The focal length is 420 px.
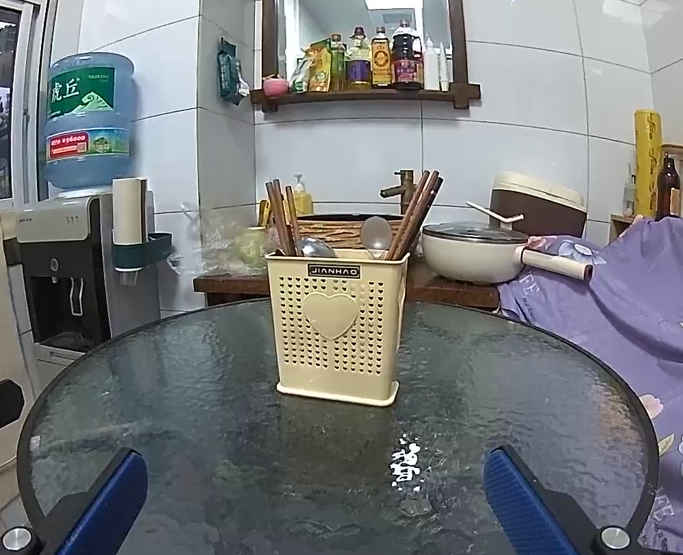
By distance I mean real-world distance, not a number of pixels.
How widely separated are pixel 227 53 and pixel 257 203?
0.572 m

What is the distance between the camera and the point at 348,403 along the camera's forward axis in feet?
1.453

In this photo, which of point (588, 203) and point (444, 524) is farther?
point (588, 203)

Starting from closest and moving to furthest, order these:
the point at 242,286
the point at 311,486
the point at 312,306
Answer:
the point at 311,486 < the point at 312,306 < the point at 242,286

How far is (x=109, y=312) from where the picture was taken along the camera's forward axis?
98.1cm

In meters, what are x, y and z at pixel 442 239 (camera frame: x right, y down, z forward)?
(0.245, -0.095, 1.007)

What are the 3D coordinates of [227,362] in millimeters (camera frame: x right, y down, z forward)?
(-156, 115, 555)

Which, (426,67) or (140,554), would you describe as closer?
(140,554)

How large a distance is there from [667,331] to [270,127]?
1.370 metres

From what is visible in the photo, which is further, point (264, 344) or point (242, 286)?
point (242, 286)

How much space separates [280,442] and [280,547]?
0.436ft

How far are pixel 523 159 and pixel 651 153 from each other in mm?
459

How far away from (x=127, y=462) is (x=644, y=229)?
1323mm

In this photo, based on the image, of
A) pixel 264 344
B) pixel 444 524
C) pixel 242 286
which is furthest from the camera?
pixel 242 286

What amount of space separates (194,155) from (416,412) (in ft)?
3.177

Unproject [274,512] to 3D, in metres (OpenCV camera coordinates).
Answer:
(-0.048, 0.172, 0.271)

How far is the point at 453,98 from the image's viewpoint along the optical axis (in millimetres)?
1276

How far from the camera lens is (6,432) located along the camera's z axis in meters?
0.876

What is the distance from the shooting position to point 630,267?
0.906m

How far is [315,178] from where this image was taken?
146.4cm

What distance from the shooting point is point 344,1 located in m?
1.307

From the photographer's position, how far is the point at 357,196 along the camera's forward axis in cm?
144.7

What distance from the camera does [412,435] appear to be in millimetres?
382
